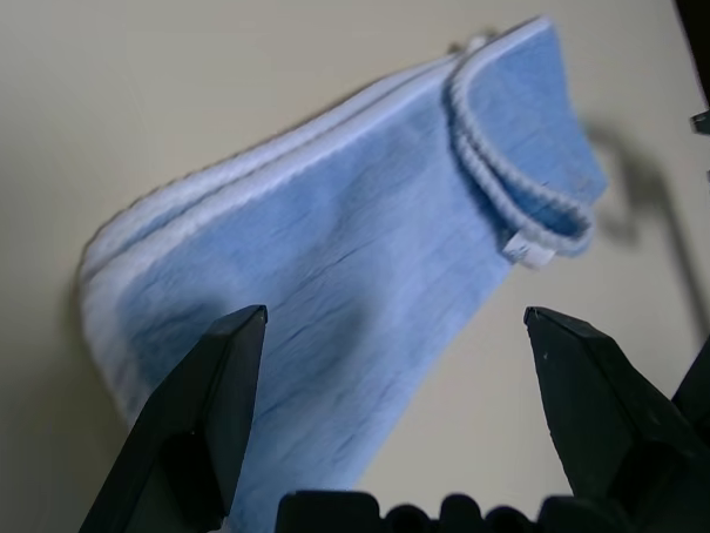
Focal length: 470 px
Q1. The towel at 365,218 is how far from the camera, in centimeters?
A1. About 19.1 centimetres

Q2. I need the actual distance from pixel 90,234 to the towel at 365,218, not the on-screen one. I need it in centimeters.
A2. About 9.9 centimetres

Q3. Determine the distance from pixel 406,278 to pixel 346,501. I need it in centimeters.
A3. About 13.9 centimetres

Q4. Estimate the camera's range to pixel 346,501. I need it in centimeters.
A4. About 6.6 centimetres

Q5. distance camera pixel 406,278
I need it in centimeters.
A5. About 20.0 centimetres

